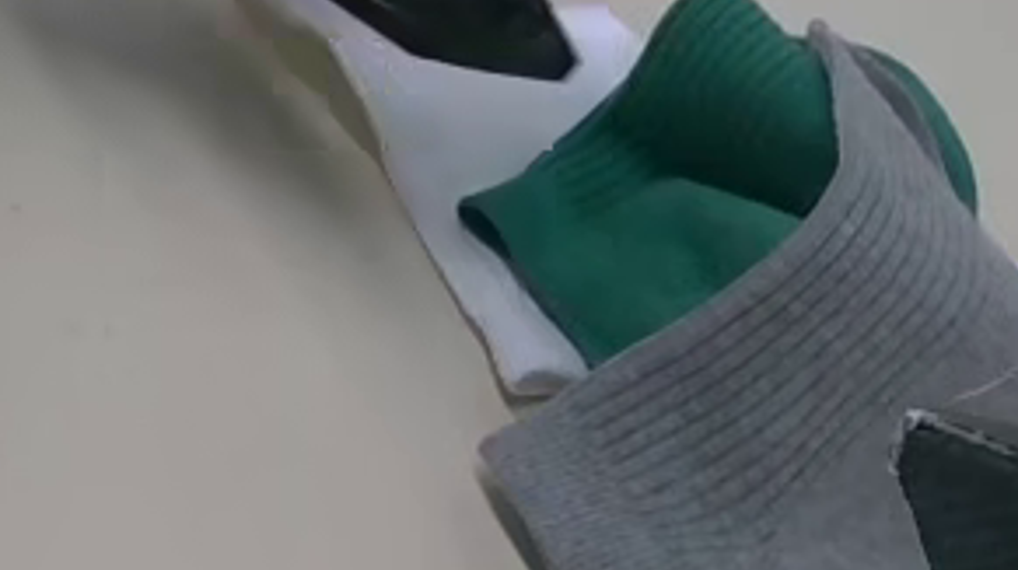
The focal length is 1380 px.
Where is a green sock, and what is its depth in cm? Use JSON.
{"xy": [704, 159], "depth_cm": 28.1}
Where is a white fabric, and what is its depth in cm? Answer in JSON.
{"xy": [456, 127], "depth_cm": 30.6}
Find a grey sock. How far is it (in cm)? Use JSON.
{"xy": [704, 501], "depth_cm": 23.9}
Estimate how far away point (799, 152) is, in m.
0.26
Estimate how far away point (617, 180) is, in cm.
29.3
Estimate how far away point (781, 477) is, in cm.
23.7
